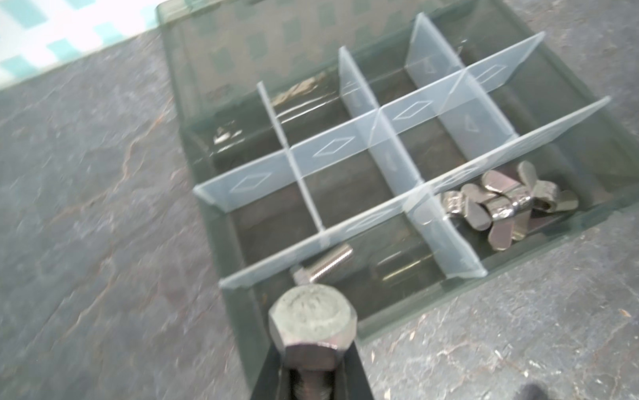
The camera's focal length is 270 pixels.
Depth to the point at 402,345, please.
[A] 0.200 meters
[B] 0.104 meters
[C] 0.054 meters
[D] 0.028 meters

A

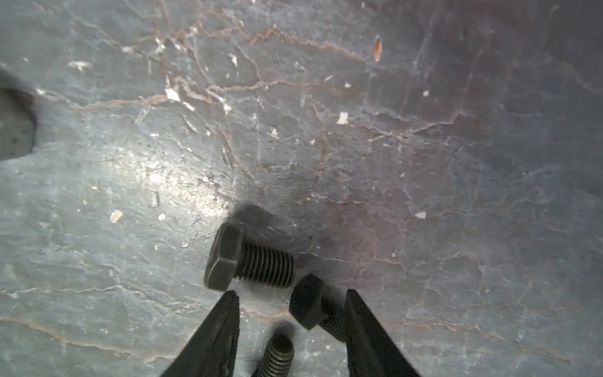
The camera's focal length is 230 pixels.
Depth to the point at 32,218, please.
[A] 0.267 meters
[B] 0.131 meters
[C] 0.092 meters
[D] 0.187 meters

C

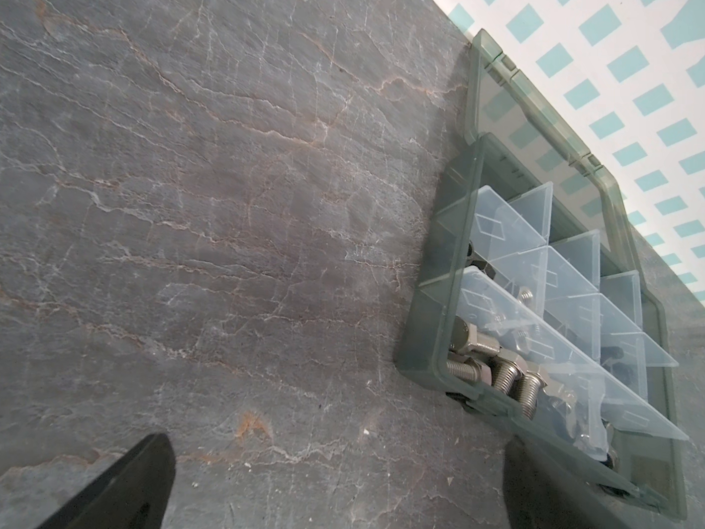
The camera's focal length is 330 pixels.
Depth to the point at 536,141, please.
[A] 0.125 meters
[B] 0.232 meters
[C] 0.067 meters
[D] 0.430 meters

D

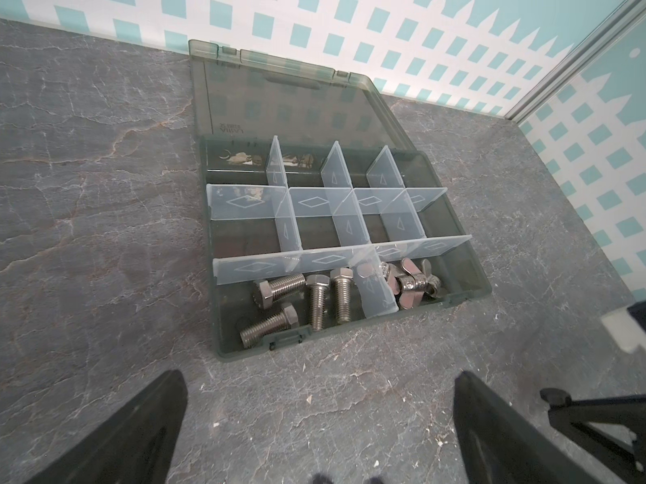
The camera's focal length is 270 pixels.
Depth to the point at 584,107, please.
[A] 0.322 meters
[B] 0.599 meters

B

